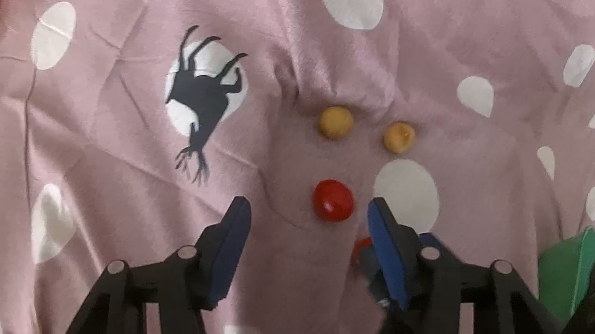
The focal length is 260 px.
[request] I'm wondering whether the small red tomato at x=332, y=199 is less wide than 0.06 metres. Answer yes or no.
[reply] Yes.
[request] Compute the depth of the small red tomato at x=332, y=199 in camera coordinates. Report lengths in metres. No need to be exact.
[reply] ~0.17 metres.
